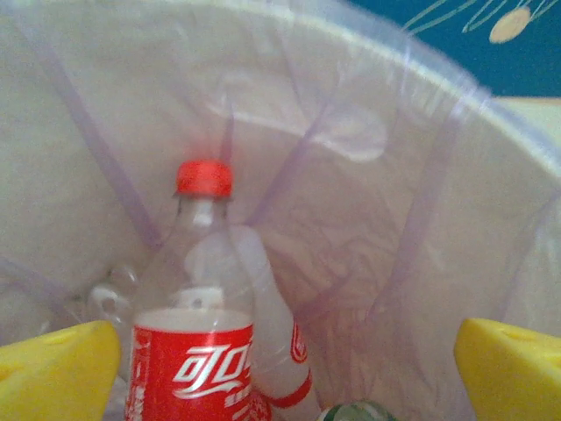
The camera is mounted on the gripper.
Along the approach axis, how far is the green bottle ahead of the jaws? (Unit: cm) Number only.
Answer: 4.8
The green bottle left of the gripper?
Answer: Nope
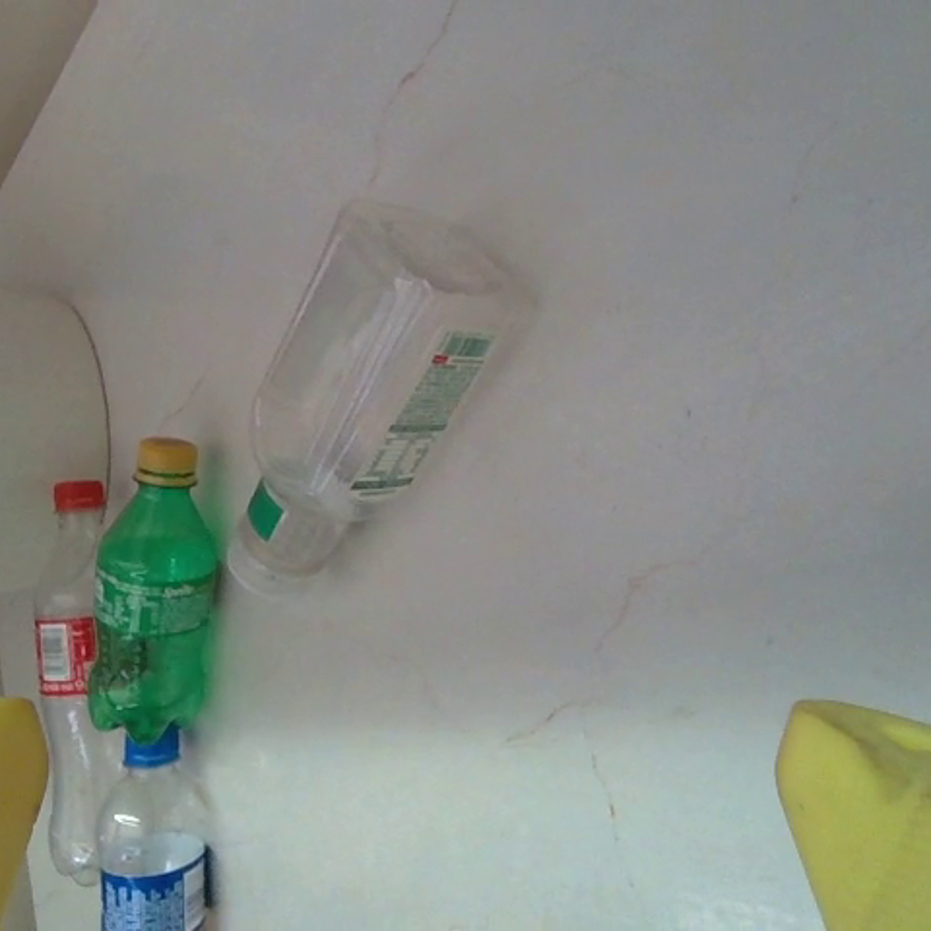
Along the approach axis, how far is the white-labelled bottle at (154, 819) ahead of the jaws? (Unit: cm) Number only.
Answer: 21.8
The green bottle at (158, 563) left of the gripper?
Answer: Yep
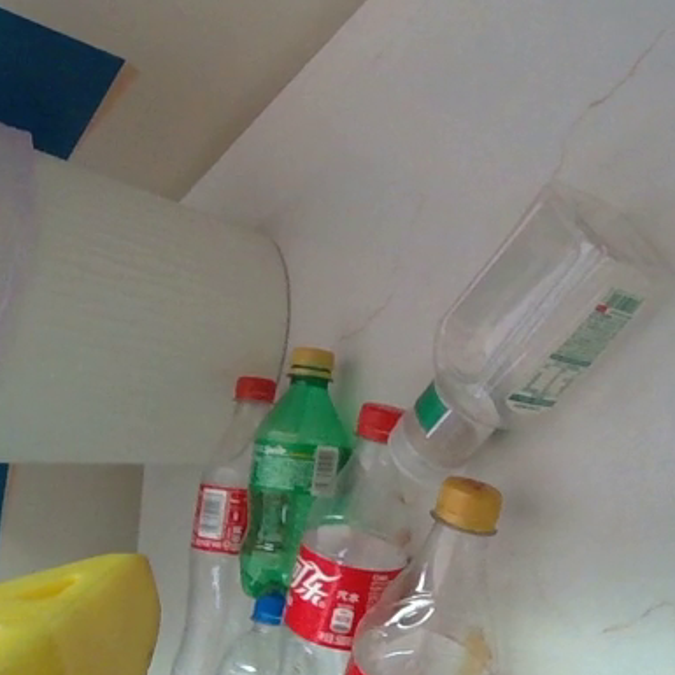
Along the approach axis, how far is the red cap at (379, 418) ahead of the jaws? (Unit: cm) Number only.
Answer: 25.3
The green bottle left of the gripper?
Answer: Yep
